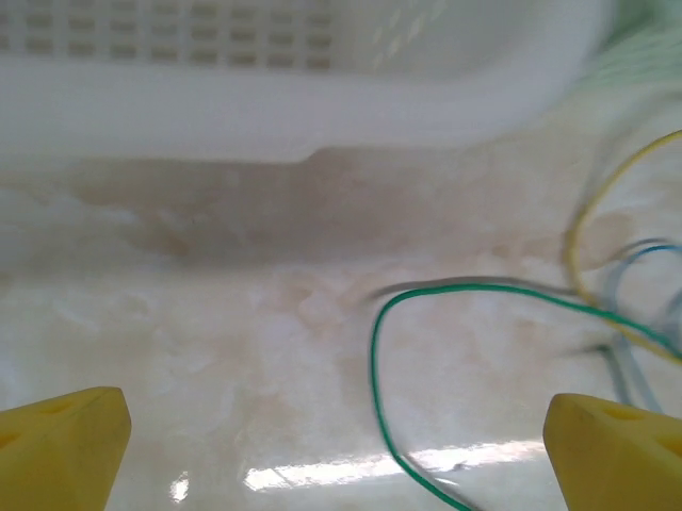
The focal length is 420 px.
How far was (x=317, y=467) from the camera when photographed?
0.603ft

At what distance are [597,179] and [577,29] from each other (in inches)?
5.49

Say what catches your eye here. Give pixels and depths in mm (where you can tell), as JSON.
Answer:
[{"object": "white basket", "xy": [268, 96], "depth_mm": 76}, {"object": "thin green cable", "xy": [375, 341]}, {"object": "yellow strand", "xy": [581, 224]}]

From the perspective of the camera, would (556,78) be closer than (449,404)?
Yes

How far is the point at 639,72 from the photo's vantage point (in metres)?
0.199

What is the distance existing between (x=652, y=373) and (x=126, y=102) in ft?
0.814

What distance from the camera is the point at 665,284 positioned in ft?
0.671

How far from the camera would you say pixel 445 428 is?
0.627 feet

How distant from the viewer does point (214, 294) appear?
17.8cm

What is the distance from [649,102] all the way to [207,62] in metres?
0.209

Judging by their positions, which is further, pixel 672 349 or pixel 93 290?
pixel 672 349

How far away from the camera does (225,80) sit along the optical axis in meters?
0.075

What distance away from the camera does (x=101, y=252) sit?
0.173 metres

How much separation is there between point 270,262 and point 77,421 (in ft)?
0.358

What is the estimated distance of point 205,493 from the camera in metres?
0.178

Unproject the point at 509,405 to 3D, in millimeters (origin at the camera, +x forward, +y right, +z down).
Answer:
(195, 82, 68)

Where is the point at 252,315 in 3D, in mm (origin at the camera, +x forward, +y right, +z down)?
(180, -35, 24)
